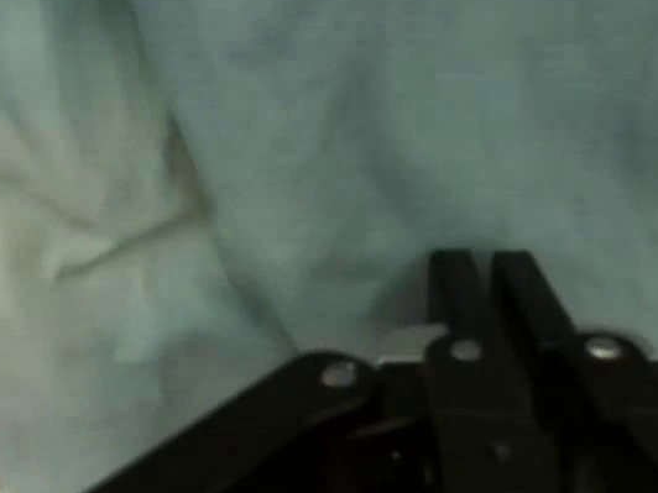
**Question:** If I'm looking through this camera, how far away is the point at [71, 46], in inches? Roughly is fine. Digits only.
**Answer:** 6

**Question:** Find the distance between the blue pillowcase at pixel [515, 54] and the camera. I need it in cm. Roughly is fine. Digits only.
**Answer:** 15

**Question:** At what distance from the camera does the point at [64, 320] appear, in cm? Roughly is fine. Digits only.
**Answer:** 16

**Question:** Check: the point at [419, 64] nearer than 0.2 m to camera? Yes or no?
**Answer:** Yes.

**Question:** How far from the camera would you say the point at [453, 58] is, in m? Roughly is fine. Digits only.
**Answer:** 0.15

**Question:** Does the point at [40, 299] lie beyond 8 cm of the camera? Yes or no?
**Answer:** Yes.

